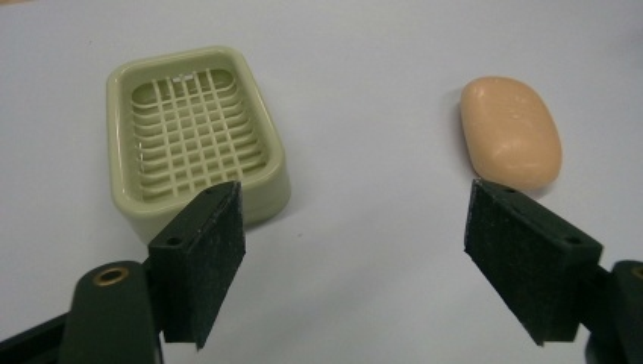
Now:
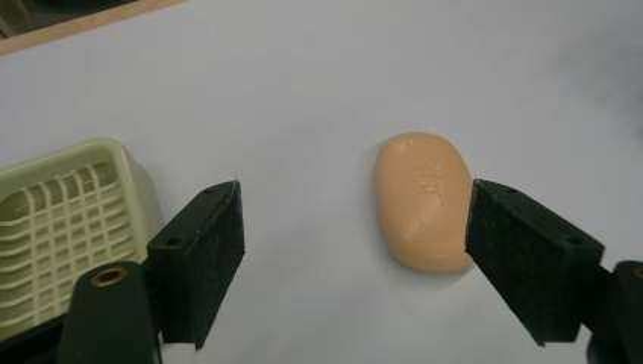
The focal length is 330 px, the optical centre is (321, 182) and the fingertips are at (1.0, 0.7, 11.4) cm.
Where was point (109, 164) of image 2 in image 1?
[229, 72]
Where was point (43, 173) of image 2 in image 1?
[170, 69]
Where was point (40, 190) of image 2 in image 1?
[166, 83]
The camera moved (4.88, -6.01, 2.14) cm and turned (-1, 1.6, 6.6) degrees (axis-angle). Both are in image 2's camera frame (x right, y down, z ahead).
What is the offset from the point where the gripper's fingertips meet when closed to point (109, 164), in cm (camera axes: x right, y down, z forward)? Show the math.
In image 1: (229, 72)
Lens distortion: small
Without the rotation = (229, 72) rotated by (1, -1.6, -6.6) degrees = (206, 77)
Disparity in x = 206 - 109 = 97 px
Pixels from centre = 206 - 321 = -115 px
Depth = (focal length * move right - pixels from centre * move ahead) / disparity = (330 * 4.88 - (-115) * 2.14) / 97 = (1610.4 - (-246.1)) / 97 = 1856.5 / 97 = 19.1 cm
Right of the camera = (x - centre x) * depth / focal length = (109 - 321) * 19.1 / 330 = -12.3 cm
Down from the camera = (y - centre y) * depth / focal length = (164 - 182) * 19.1 / 330 = -1.0 cm
Offset = (right, down, depth) - fingertips = (-12.3, -1.0, 19.1) - (1.0, 0.7, 11.4) = (-13.3, -1.7, 7.7) cm
Is that point where the fingertips would close? no
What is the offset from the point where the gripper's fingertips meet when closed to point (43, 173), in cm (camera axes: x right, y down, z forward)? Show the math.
In image 1: (170, 69)
Lens distortion: small
Without the rotation = (170, 69) rotated by (1, -1.6, -6.6) degrees = (145, 80)
Disparity in x = 145 - 43 = 102 px
Pixels from centre = 145 - 321 = -176 px
Depth = (focal length * move right - pixels from centre * move ahead) / disparity = (330 * 4.88 - (-176) * 2.14) / 102 = (1610.4 - (-376.64)) / 102 = 1987.04 / 102 = 19.5 cm
Right of the camera ≈ -16.6 cm
Down from the camera ≈ -0.5 cm
Offset = (right, down, depth) - fingertips = (-16.6, -0.5, 19.5) - (1.0, 0.7, 11.4) = (-17.6, -1.2, 8.1) cm
Is that point where the fingertips would close? no
